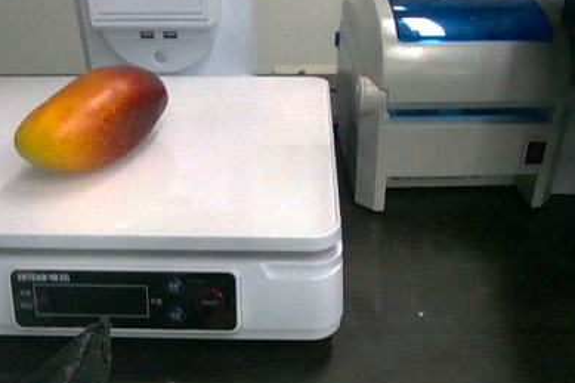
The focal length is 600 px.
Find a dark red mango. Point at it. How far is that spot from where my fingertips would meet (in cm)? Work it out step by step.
Where the fingertips would meet: pixel (346, 339), depth ~ 10.1 cm
Dark red mango: pixel (92, 120), depth ~ 37.7 cm
Forward = object depth - fingertip depth = 37.7 - 10.1 = 27.6 cm
Right of the fingertips ~ -13.6 cm
Down from the fingertips ~ -7.6 cm
Distance = sqrt(forward**2 + right**2 + down**2) = sqrt(27.6**2 + (-13.6)**2 + (-7.6)**2) = 31.7 cm
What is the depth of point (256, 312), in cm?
35.2
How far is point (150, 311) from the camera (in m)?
0.348
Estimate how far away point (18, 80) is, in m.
0.579
